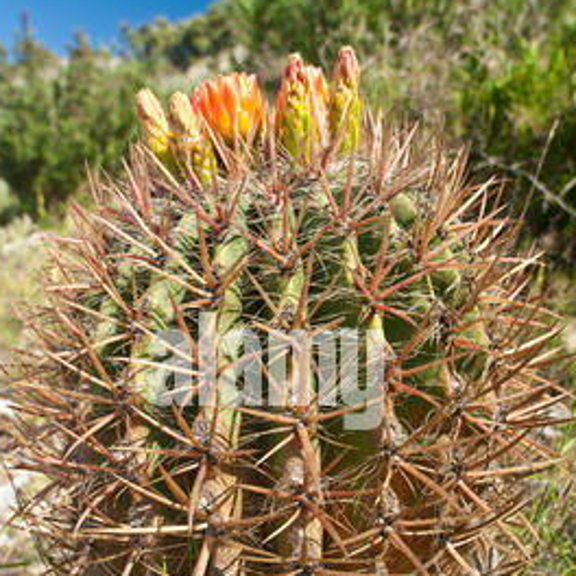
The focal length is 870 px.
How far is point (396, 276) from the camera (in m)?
0.338
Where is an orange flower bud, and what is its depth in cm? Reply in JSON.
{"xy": [302, 108], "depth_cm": 37.7}
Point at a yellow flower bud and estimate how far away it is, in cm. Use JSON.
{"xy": [345, 101], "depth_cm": 38.5}
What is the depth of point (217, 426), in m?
0.330
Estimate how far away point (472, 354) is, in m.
0.336
